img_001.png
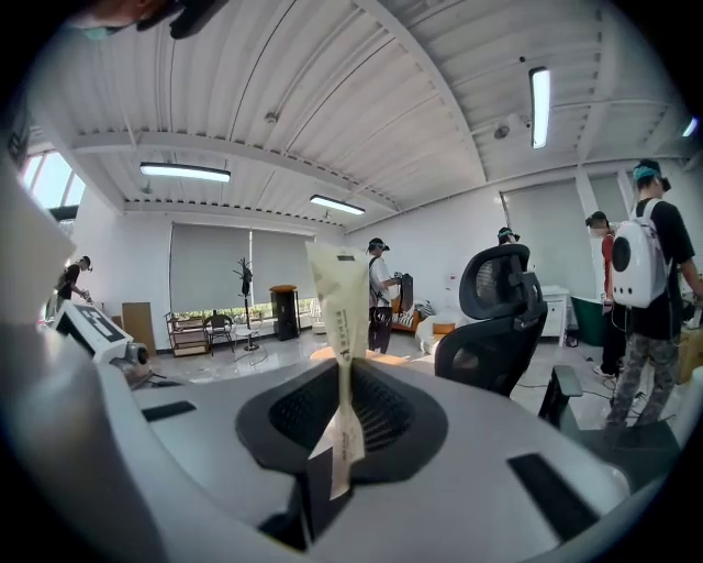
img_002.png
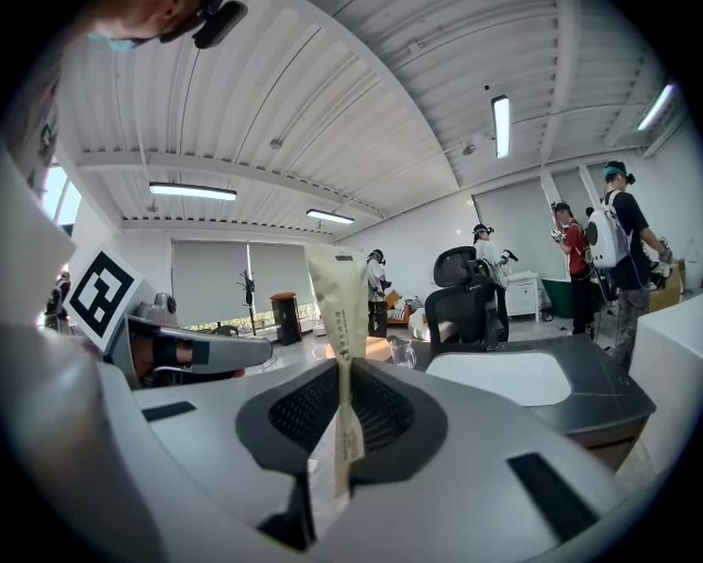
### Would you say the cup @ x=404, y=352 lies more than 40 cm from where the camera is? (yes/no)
yes

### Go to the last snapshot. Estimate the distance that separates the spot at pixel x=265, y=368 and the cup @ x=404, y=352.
The vector from the spot at pixel x=265, y=368 to the cup @ x=404, y=352 has a length of 263 cm.

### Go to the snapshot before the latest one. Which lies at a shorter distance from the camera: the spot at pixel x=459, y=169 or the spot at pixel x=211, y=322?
Weighing the spot at pixel x=459, y=169 against the spot at pixel x=211, y=322 for camera distance, the nearer is the spot at pixel x=459, y=169.

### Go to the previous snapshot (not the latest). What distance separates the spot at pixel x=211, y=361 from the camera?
The depth of the spot at pixel x=211, y=361 is 205 cm.

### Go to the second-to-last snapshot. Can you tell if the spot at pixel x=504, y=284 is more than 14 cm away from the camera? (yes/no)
yes

